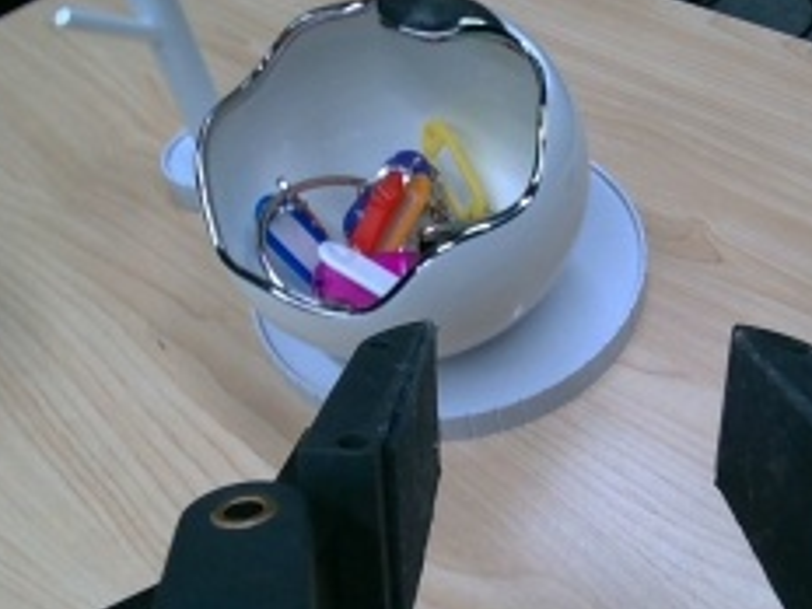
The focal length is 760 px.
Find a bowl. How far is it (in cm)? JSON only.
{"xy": [400, 71], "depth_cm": 30.6}
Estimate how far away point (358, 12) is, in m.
0.273
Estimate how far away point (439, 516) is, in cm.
26.9
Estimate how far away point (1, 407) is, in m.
0.313
